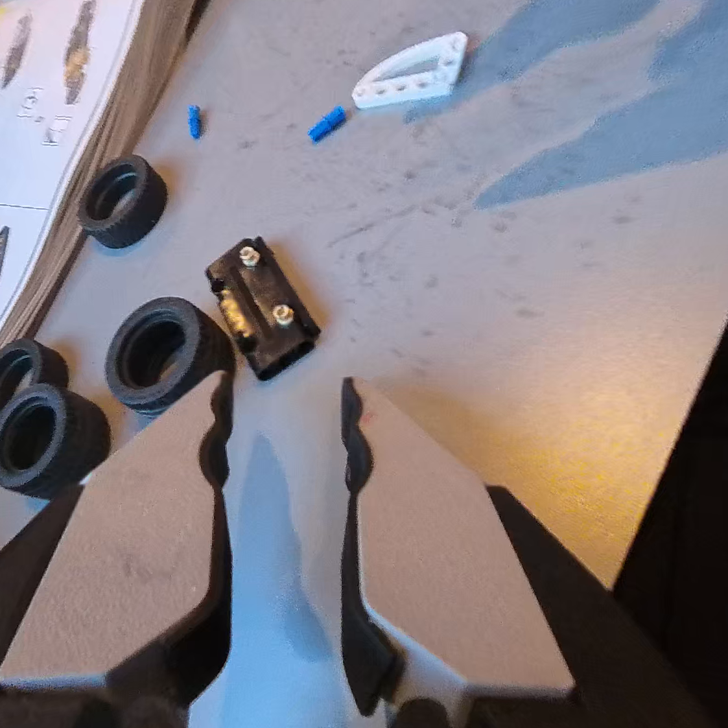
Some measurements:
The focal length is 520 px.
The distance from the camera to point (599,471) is 5.4 in.
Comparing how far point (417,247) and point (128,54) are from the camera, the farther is point (128,54).
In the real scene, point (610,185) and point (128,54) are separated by 9.0 in, point to point.
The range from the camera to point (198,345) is 6.6 in.
